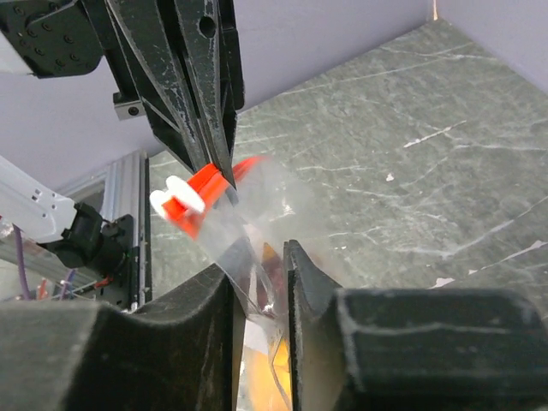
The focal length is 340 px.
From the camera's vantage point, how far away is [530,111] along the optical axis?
507 millimetres

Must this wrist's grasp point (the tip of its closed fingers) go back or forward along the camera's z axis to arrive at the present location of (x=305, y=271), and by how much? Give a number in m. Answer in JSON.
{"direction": "back", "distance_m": 0.048}

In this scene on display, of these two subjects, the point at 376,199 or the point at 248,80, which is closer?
the point at 376,199

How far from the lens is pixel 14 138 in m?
0.70

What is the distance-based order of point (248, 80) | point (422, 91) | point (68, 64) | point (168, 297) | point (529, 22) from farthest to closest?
1. point (248, 80)
2. point (422, 91)
3. point (529, 22)
4. point (68, 64)
5. point (168, 297)

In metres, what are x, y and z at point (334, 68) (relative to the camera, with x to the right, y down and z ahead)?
(0.116, -0.289, 0.724)

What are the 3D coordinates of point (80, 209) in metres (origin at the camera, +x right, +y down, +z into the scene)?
(-0.314, 0.010, 0.526)

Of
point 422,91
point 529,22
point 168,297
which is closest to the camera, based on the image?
point 168,297

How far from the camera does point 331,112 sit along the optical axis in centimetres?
65.3

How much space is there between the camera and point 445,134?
537 millimetres

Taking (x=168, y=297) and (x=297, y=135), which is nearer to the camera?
(x=168, y=297)

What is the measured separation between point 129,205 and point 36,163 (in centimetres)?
26.6

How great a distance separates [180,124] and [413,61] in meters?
0.63

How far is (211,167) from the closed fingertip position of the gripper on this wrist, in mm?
43

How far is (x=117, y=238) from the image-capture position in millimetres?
651

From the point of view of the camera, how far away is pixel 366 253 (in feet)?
1.56

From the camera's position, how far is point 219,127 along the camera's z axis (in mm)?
156

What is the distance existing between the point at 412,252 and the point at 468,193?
0.390ft

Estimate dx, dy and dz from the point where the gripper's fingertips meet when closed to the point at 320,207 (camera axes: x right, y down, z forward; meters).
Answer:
(0.068, -0.010, 0.393)

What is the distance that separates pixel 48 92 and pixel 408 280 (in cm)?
72.9

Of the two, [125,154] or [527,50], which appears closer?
[527,50]

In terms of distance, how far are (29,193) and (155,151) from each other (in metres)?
0.39

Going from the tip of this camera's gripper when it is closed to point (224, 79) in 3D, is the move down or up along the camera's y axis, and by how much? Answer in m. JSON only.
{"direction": "up", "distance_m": 0.087}

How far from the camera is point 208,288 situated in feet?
0.29

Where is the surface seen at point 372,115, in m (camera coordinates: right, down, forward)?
(0.167, -0.161, 0.614)

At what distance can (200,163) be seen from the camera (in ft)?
0.51
